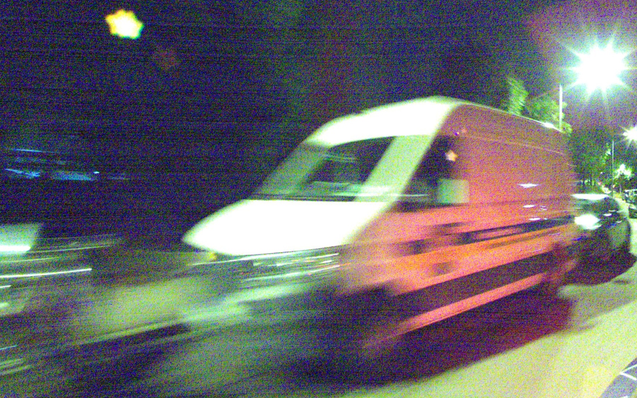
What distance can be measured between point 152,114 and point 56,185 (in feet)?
49.6

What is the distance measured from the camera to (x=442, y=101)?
3.88 metres

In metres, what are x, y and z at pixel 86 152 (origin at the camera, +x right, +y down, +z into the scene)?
(-4.33, -0.85, 7.14)

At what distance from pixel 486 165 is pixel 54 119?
21.8 feet

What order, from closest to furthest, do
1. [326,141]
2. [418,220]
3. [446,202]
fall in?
[418,220]
[446,202]
[326,141]

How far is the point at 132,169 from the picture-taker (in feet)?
23.5

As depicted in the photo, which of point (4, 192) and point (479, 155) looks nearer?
point (479, 155)

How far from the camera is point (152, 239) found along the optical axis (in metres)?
7.94

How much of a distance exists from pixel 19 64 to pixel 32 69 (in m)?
0.26

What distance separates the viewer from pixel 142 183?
734cm

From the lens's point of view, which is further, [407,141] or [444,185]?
[444,185]

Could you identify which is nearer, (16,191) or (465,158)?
(465,158)

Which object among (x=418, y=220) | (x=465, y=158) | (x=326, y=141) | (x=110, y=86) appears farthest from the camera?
(x=110, y=86)

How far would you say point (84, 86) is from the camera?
6.41 meters

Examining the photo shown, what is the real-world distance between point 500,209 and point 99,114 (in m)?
6.05

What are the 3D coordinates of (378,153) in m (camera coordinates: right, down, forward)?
(0.56, -0.41, 3.45)

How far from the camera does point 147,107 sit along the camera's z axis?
636 cm

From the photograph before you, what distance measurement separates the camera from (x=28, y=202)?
16.9 metres

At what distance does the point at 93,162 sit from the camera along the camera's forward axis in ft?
22.3

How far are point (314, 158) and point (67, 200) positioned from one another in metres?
17.4

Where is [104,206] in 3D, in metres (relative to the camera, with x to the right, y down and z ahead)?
(-9.96, 0.34, 17.94)

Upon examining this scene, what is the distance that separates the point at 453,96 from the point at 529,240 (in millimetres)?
2074

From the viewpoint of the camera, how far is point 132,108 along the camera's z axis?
20.9 ft
